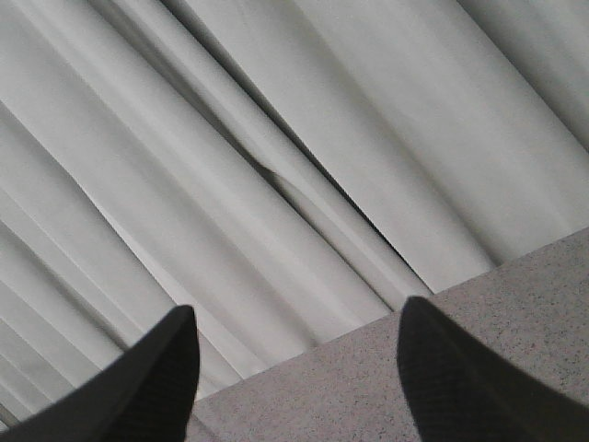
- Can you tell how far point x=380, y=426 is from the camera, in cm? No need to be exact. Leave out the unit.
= 52
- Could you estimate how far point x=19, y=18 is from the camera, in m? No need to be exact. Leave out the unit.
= 0.69
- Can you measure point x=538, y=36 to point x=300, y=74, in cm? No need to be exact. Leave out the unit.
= 27
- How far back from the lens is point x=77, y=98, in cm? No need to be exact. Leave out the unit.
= 72
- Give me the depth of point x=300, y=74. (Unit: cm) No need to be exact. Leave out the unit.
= 58
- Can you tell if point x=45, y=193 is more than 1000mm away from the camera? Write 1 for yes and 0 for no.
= 0
